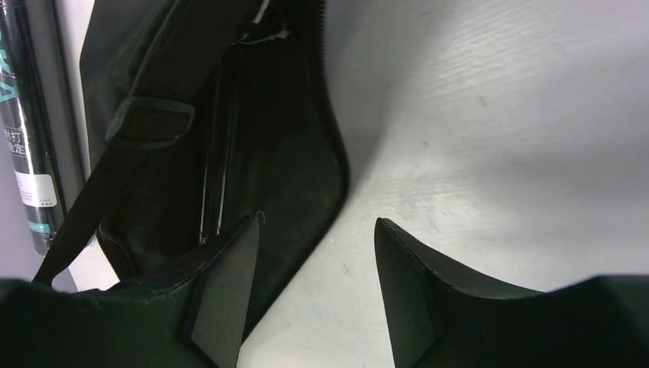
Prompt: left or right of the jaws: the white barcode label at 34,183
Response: Left, as far as I can tell.

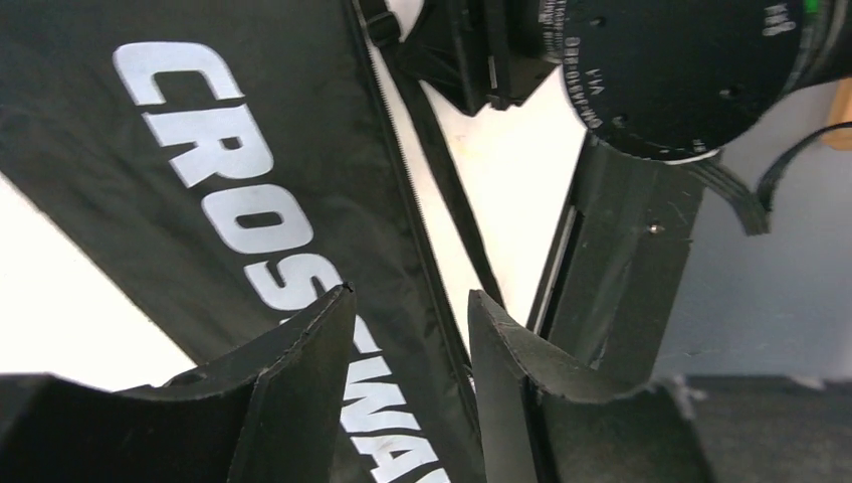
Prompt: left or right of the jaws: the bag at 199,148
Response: Left, as far as I can tell.

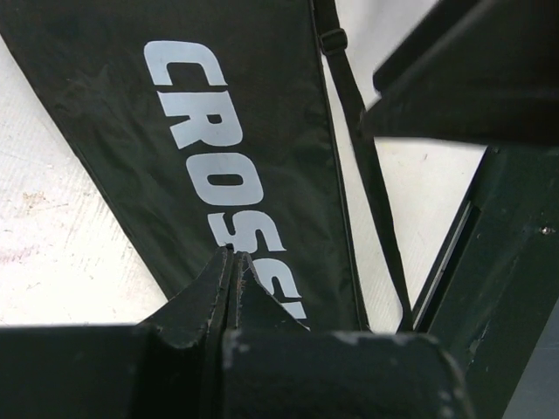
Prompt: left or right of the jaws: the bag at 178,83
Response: Left, as far as I can tell.

